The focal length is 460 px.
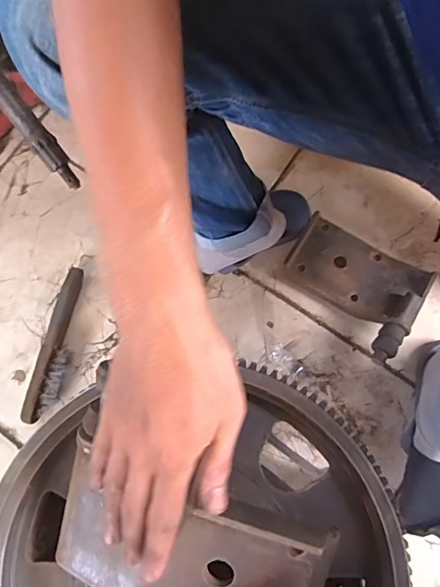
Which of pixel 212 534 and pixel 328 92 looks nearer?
pixel 212 534

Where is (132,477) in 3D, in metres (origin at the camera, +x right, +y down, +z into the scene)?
(-0.053, 0.112, 0.282)

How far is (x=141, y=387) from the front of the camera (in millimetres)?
264

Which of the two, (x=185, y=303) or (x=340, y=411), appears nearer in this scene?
(x=185, y=303)

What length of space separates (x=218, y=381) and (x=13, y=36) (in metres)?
0.261

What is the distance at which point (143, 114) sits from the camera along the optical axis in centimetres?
24.2

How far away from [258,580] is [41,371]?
19.14 inches

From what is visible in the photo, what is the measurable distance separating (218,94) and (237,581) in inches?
14.08

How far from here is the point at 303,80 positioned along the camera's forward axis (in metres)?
0.376

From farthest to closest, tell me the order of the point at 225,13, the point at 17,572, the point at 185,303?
the point at 17,572
the point at 225,13
the point at 185,303

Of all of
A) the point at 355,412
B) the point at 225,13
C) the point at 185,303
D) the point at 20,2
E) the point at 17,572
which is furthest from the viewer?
the point at 355,412

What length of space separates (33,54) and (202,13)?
11.5 centimetres

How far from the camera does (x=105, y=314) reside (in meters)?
0.736

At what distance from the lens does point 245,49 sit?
1.129 ft

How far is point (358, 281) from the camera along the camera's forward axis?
67.4cm

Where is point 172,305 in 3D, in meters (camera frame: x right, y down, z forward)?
(-0.025, 0.007, 0.251)

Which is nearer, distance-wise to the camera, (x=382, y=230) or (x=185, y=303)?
(x=185, y=303)

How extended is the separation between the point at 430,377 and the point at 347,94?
0.379m

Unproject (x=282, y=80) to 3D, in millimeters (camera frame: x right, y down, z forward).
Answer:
(50, -169, 368)

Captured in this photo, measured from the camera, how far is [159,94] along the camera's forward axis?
243 millimetres

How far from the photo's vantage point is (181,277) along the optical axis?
0.252m

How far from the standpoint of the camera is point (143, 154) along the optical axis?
0.244 metres
